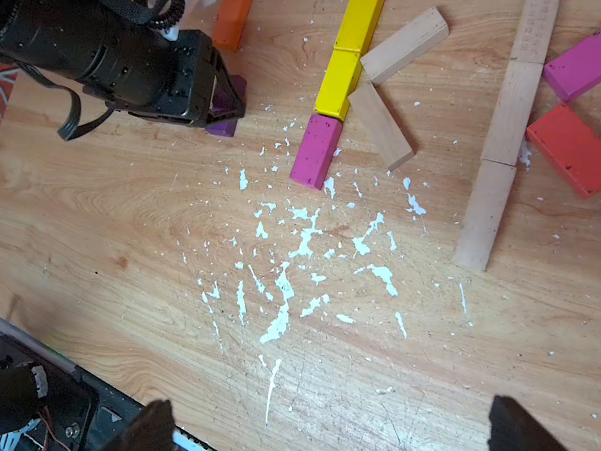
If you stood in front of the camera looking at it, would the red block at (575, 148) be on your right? No
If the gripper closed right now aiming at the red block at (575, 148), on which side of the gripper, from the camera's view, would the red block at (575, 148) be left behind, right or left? Right
